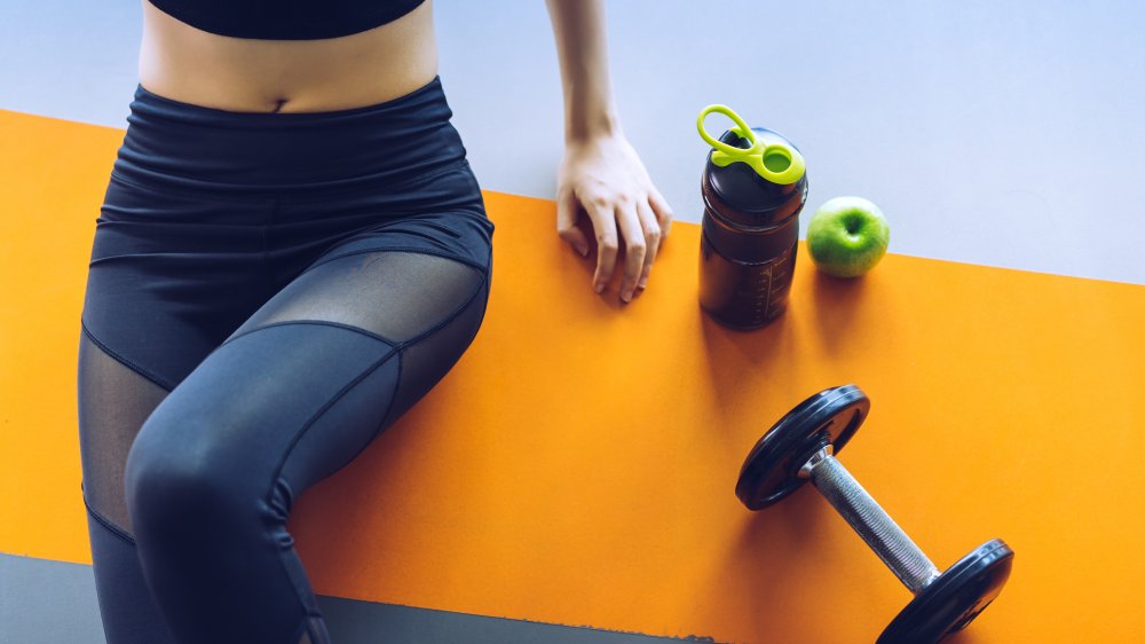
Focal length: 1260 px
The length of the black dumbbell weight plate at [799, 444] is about 14.1 centimeters.
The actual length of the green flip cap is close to 10.2 centimeters.
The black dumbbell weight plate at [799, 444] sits 109.7 centimeters from the camera.
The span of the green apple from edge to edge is 7.9 centimeters.
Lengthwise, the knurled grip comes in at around 14.8 centimeters.
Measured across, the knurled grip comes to 2.9 centimeters.
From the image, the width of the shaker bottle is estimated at 8.3 centimeters.
